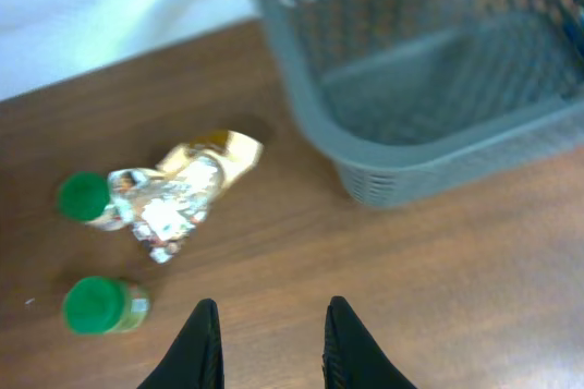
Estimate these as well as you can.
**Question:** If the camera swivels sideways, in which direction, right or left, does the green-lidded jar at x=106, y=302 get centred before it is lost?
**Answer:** left

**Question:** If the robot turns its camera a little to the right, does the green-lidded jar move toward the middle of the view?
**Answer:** no

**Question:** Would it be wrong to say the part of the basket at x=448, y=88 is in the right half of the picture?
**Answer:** no

